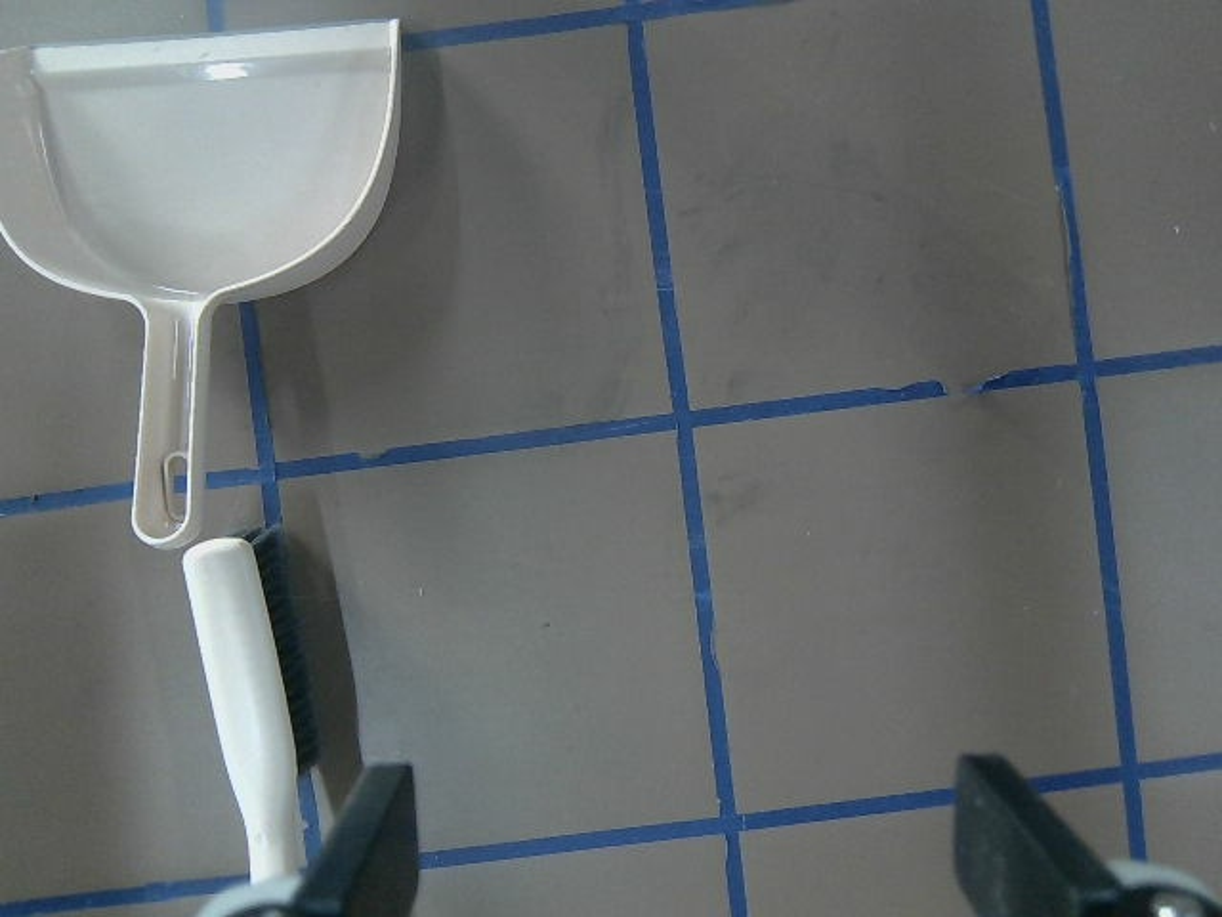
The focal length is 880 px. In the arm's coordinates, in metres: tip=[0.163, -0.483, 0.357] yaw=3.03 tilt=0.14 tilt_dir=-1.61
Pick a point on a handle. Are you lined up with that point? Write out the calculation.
Handle: pixel (167, 520)
Going straight down, the gripper lands at: (645, 586)
Gap right in the image ≈ -0.252 m
Gap up in the image ≈ 0.043 m
Image right, in the arm's axes = (cos(yaw), sin(yaw)) = (cos(3.03), sin(3.03)) = (-0.994, 0.111)
Image up, in the arm's axes = (-sin(yaw), cos(yaw)) = (-0.111, -0.994)
Move = gap right · image right + gap up · image up = -0.252 · (-0.994, 0.111) + 0.043 · (-0.111, -0.994) = (0.246, -0.071) m
Target = tip + move = (0.163, -0.483) + (0.246, -0.071) = (0.409, -0.554) m
Length of the move = √(0.246² + (-0.071)²) = 0.256 m
Lined up (within 0.02 m)? 0.256 ≥ 0.02, so no
